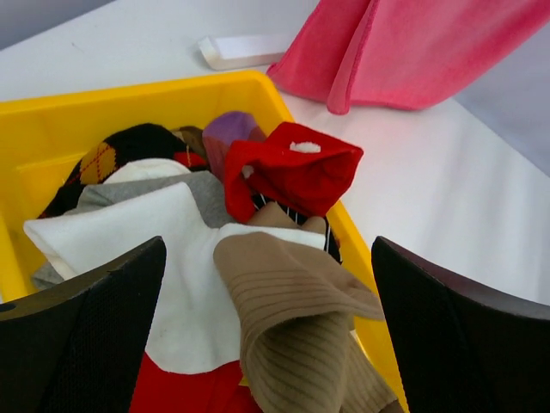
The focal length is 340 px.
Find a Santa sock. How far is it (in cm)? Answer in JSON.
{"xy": [270, 163], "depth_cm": 22.2}
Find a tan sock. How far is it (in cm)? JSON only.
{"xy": [304, 365], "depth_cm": 17.2}
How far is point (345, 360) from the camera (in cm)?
18.5
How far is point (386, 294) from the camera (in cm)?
13.6
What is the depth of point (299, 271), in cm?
19.7
